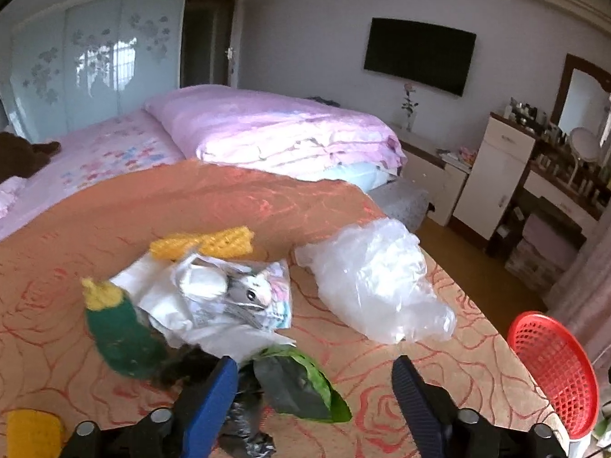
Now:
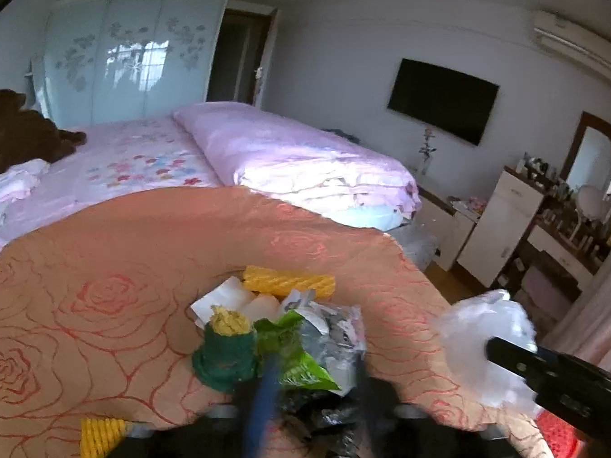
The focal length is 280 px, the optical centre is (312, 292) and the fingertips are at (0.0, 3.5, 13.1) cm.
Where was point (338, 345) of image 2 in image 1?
[241, 305]
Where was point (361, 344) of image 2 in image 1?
[281, 305]
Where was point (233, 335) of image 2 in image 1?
[102, 309]
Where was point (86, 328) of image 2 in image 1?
[24, 326]
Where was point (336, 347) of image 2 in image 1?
[241, 309]
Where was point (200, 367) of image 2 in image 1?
[100, 349]
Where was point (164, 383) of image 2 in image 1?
[79, 371]
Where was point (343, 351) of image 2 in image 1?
[254, 314]
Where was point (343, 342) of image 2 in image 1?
[247, 301]
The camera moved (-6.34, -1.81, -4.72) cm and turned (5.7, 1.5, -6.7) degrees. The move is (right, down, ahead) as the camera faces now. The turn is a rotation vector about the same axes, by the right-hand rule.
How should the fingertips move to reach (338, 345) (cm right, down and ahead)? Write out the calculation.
Same point in image 1: (241, 305)
Lens distortion: small
Without the rotation = (241, 305) rotated by (-5.7, -1.5, 6.7) degrees = (230, 324)
Parallax in x = 230 - 338 = -108 px
Pixels from centre = 230 - 312 = -82 px
Depth = (focal length × move right - pixels from centre × move ahead) / parallax = (280 × (-6.34) - (-82) × (-4.72)) / (-108) = (-1775.2 - 387.04) / (-108) = -2162.24 / (-108) = 20.0 cm
Right of the camera = (x - centre x) × depth / focal length = (338 - 312) × 20.0 / 280 = 1.9 cm
Down from the camera = (y - centre y) × depth / focal length = (345 - 292) × 20.0 / 280 = 3.8 cm
Offset = (right, down, depth) - fingertips = (1.9, 3.8, 20.0) - (0.0, 3.5, 13.1) = (1.9, 0.3, 6.9) cm
Between the fingers? no
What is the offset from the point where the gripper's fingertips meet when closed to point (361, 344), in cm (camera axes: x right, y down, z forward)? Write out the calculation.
Same point in image 1: (281, 305)
Lens distortion: small
Without the rotation = (281, 305) rotated by (-5.7, -1.5, 6.7) degrees = (270, 329)
Parallax in x = 270 - 361 = -91 px
Pixels from centre = 270 - 312 = -42 px
Depth = (focal length × move right - pixels from centre × move ahead) / parallax = (280 × (-6.34) - (-42) × (-4.72)) / (-91) = (-1775.2 - 198.24) / (-91) = -1973.44 / (-91) = 21.7 cm
Right of the camera ≈ 3.8 cm
Down from the camera ≈ 4.2 cm
Offset = (right, down, depth) - fingertips = (3.8, 4.2, 21.7) - (0.0, 3.5, 13.1) = (3.8, 0.7, 8.6) cm
Between the fingers? no
